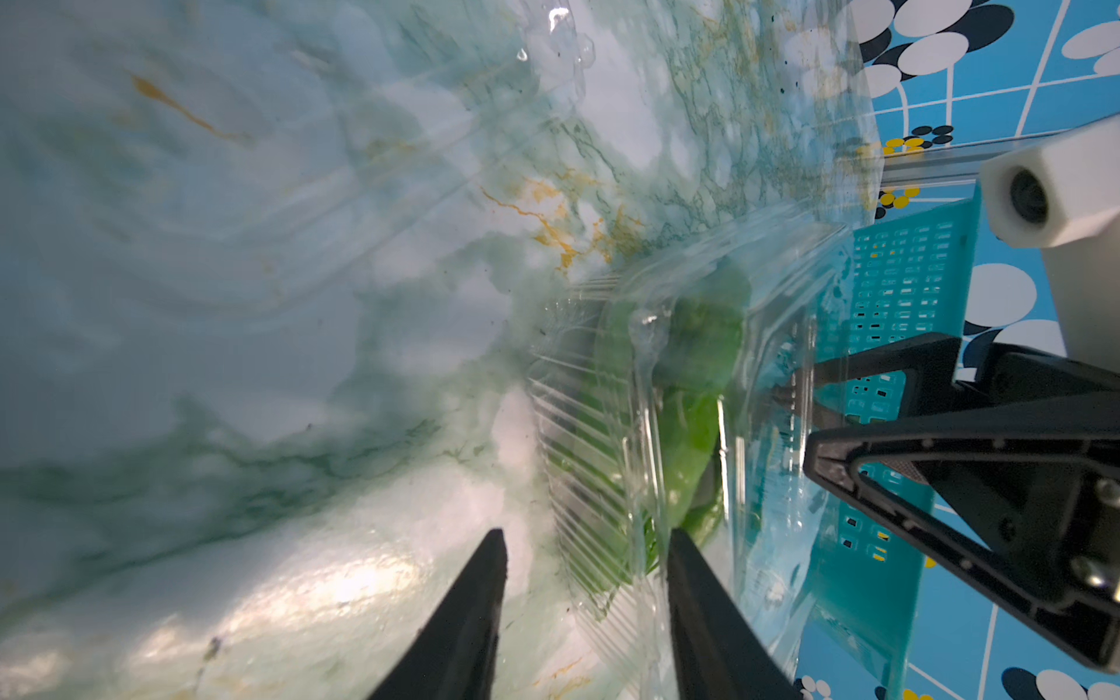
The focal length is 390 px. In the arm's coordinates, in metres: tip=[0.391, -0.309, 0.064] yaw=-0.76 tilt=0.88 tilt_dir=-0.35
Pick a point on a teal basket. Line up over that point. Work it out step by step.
Teal basket: at (912, 251)
Where the gripper would land: (472, 482)
Gap right in the picture ≈ 0.345 m
Gap up in the picture ≈ 0.070 m
Picture right, in the arm's axes = (cos(yaw), sin(yaw)) = (cos(-0.76), sin(-0.76)) = (0.725, -0.689)
Picture up, in the arm's axes = (-sin(yaw), cos(yaw)) = (0.689, 0.725)
Move = gap right × picture right + gap up × picture up = 0.345 × (0.725, -0.689) + 0.070 × (0.689, 0.725) = (0.298, -0.187) m
Target = tip + move = (0.391, -0.309) + (0.298, -0.187) = (0.689, -0.496) m
Length of the move = √(0.298² + (-0.187)²) = 0.352 m
Lined up before the move (within 0.02 m)? 0.352 ≥ 0.02, so no
